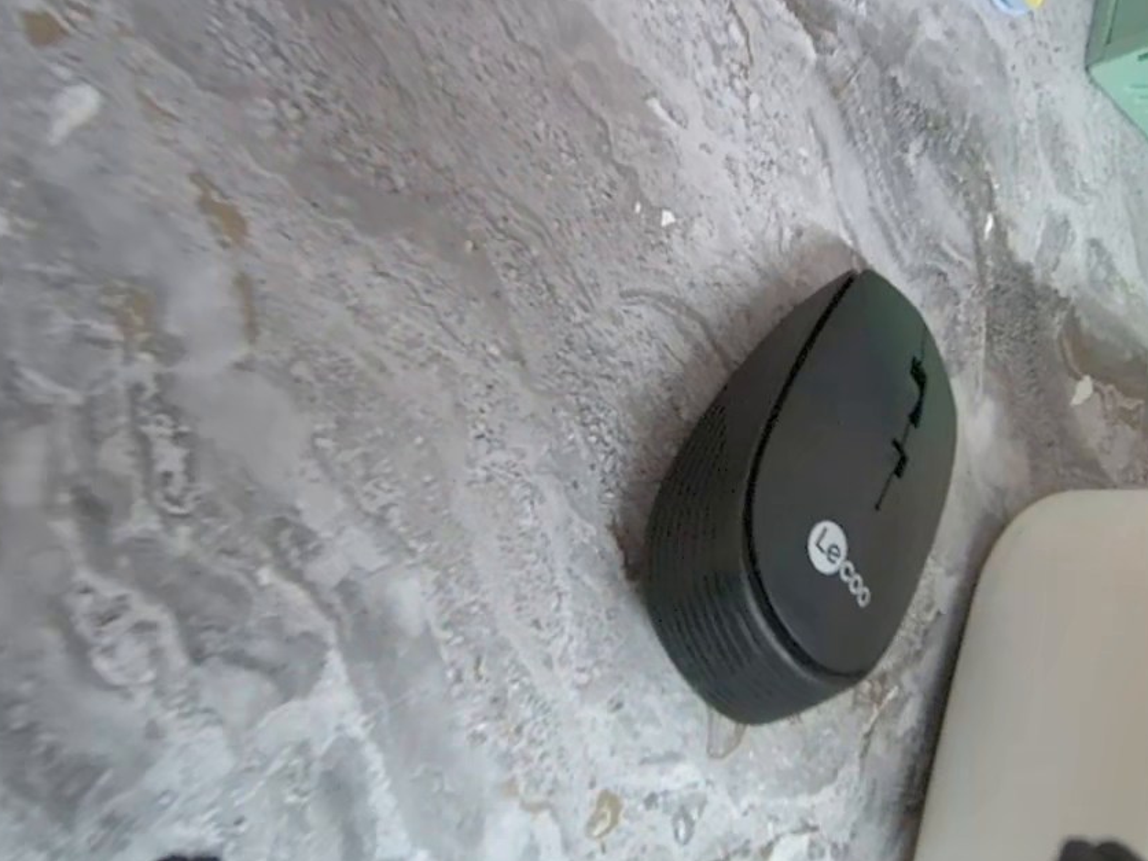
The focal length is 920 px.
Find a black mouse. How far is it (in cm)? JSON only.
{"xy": [801, 499], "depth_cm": 17.8}
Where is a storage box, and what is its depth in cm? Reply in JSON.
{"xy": [1030, 658], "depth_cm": 21.0}
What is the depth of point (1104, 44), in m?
0.280
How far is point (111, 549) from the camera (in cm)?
13.8
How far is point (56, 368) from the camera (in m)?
0.134
